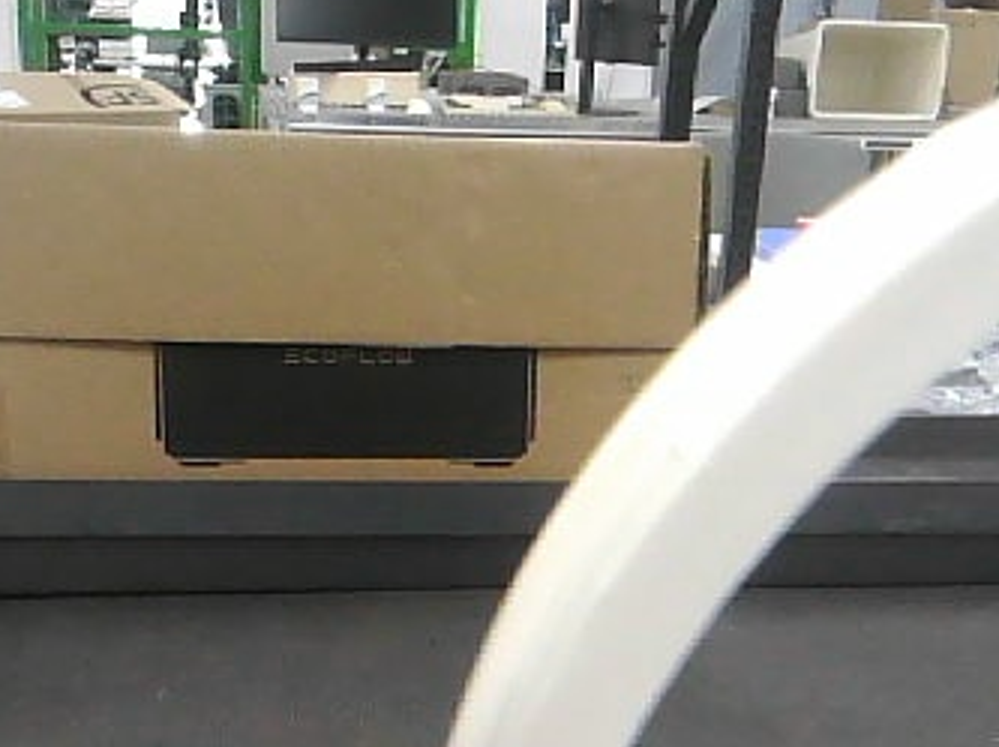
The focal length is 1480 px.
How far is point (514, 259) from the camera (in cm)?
93.0
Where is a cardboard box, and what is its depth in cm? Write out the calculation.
Location: (277, 307)
Edges: (326, 478), (332, 136)
Size in the image = √((332 - 326)² + (478 - 136)²) = 342 px
Physical size ≈ 21.3 cm
Distance = focal length × physical size / size in the image = 1480 × 21.3 / 342 = 92.2 cm
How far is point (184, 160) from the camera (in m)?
0.89
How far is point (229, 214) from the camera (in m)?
0.90
